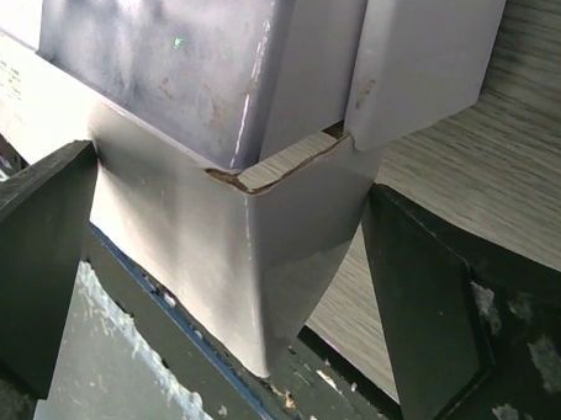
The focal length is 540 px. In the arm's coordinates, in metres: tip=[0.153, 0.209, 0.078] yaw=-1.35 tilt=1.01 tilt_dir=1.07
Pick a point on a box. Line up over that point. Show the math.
Box: at (238, 237)
Spot straight below the gripper: (221, 191)
Error right in the image ≈ 0.035 m
Error up in the image ≈ 0.009 m, after correcting for the viewing angle (in raw pixels, the point is below the landing spot)
Image right, in the arm's axes = (cos(yaw), sin(yaw)) = (cos(-1.35), sin(-1.35)) = (0.219, -0.976)
Image up, in the arm's axes = (-sin(yaw), cos(yaw)) = (0.976, 0.219)
Move = error right × image right + error up × image up = 0.035 × (0.219, -0.976) + 0.009 × (0.976, 0.219) = (0.016, -0.032) m
Goal = tip + move = (0.153, 0.209) + (0.016, -0.032) = (0.169, 0.177) m
Distance to move = √(0.016² + (-0.032)²) = 0.036 m
Lined up before the move (within 0.02 m)? 0.036 ≥ 0.02, so no
